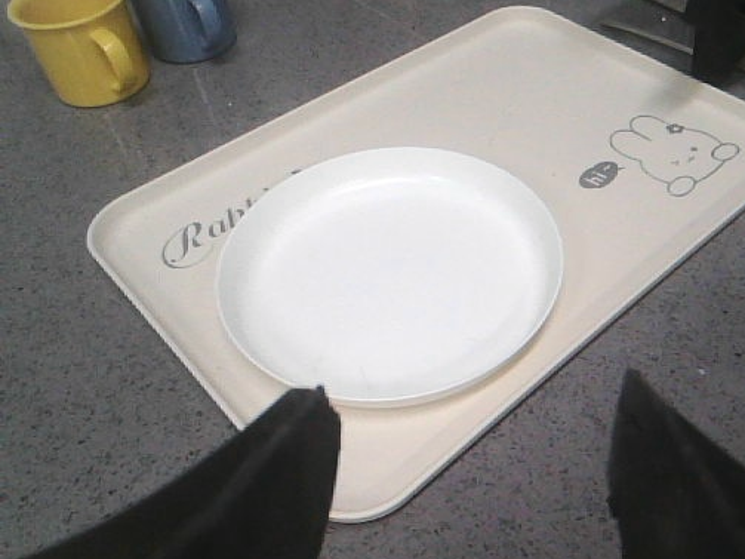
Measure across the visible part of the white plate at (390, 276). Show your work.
Actual size: about 18.0 cm
Edges: (218, 277), (560, 277)
Apparent size = 560 - 218 = 342 px
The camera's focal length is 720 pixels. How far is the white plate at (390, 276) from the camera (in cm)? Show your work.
Distance = focal length * actual size / apparent size = 720 * 18.0 / 342 = 37.9 cm
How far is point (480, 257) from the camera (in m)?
0.409
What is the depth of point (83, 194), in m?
0.461
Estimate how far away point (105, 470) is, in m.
0.331
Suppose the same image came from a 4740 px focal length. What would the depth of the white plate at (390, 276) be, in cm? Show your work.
Distance = focal length * actual size / apparent size = 4740 * 18.0 / 342 = 249.5 cm
